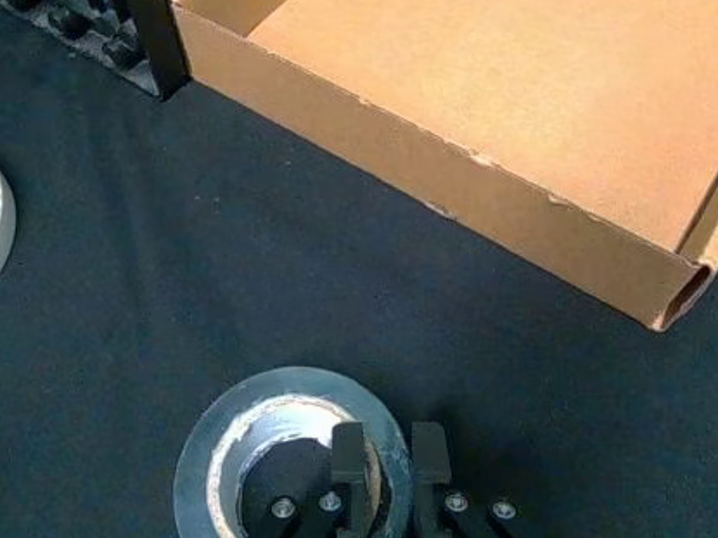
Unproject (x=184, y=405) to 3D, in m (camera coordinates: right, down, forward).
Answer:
(-0.052, 0.041, 0.205)

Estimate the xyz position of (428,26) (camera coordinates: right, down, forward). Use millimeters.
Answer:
(29, -102, 282)

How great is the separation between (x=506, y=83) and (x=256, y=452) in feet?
0.55

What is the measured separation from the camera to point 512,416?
20.1 cm

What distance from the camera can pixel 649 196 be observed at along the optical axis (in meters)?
0.24

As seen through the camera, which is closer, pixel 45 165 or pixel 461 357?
pixel 461 357

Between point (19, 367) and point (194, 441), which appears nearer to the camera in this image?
point (194, 441)

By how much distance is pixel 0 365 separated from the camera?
0.698 feet

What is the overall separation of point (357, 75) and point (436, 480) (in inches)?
6.55

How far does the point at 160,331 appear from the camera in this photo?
0.713ft

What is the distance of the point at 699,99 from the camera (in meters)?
0.26

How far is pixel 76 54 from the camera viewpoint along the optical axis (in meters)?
0.28

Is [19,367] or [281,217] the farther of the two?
[281,217]

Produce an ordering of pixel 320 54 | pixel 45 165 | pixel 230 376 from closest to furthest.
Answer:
1. pixel 230 376
2. pixel 45 165
3. pixel 320 54

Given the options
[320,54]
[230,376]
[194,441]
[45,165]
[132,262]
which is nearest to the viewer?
[194,441]

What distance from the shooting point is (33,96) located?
0.27m

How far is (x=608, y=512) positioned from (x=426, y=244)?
97 mm

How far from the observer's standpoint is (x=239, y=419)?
19.0cm

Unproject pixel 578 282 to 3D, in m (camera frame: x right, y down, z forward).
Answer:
(0.071, 0.004, 0.219)

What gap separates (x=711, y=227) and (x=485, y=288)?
0.07 m

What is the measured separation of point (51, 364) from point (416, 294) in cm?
11.6

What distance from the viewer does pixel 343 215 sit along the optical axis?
0.777ft

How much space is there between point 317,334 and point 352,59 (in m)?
0.12
